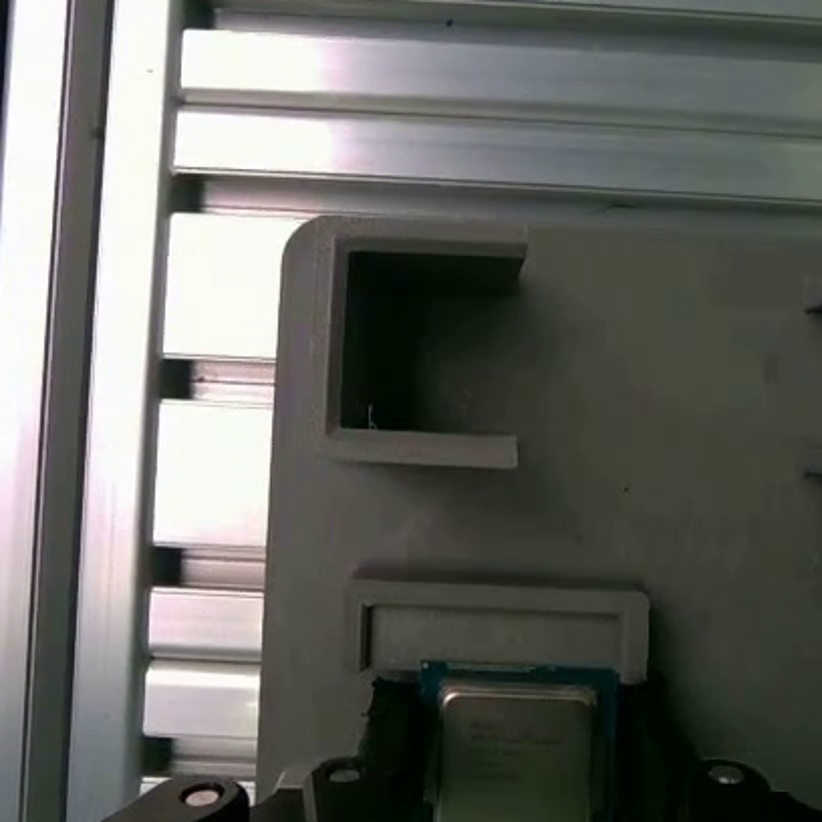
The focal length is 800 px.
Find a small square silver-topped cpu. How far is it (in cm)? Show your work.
Position in the image: (518, 742)
Edges: (439, 765), (592, 772)
Size in pixels = √((592 - 439)² + (772 - 765)²) = 153 px
Physical size ≈ 2.7 cm
Distance = focal length × physical size / size in pixels = 800 × 2.7 / 153 = 14.1 cm
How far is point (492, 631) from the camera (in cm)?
15.2
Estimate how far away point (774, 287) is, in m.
0.164
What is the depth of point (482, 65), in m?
0.172
